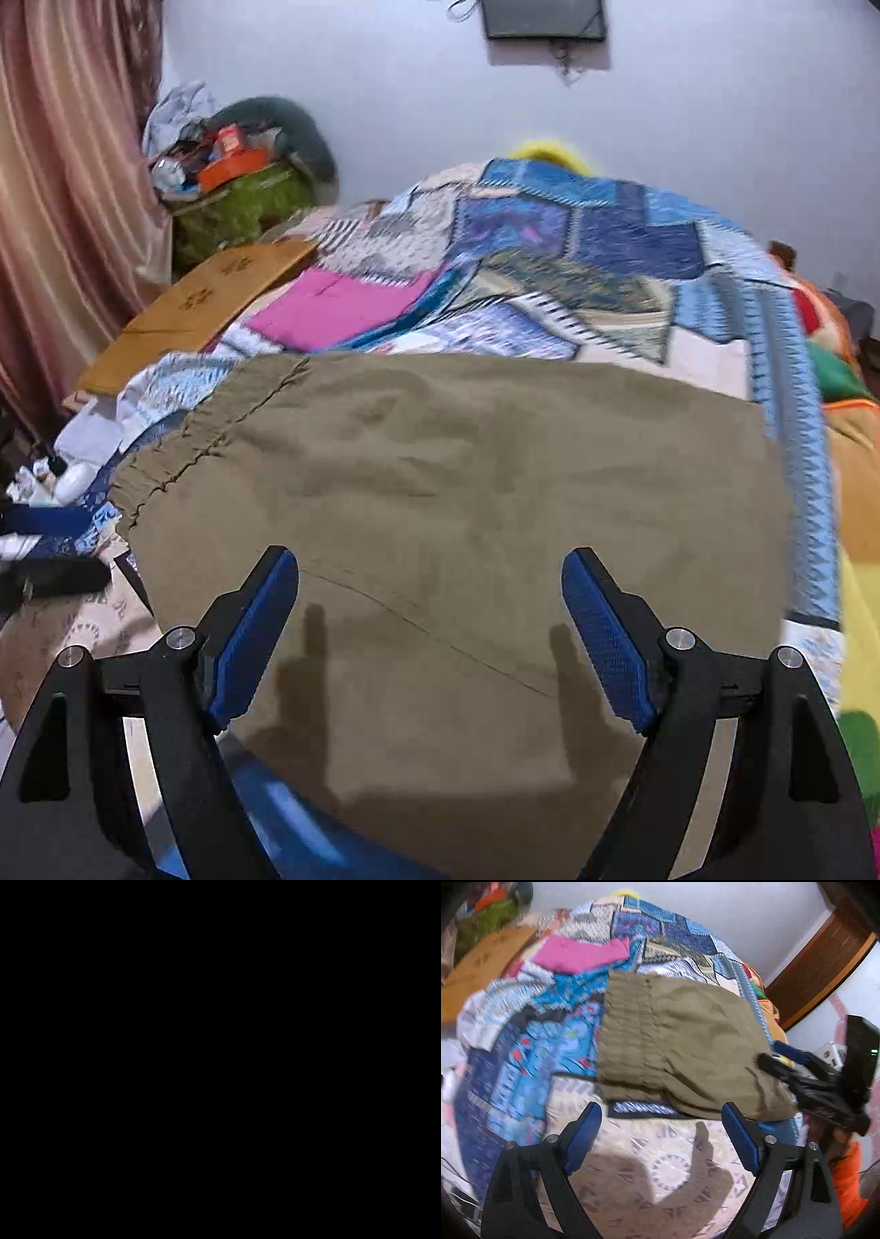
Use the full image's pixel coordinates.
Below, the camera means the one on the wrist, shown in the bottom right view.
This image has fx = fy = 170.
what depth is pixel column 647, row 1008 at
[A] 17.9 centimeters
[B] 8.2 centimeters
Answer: A
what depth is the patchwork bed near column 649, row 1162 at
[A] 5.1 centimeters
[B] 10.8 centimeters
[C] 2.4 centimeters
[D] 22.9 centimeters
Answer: B
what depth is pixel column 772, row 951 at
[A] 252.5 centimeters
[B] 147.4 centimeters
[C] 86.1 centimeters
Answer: B
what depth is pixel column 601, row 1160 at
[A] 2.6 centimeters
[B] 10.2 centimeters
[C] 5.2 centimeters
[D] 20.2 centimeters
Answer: B
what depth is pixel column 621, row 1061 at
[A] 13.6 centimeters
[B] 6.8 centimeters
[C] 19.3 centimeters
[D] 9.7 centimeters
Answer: A
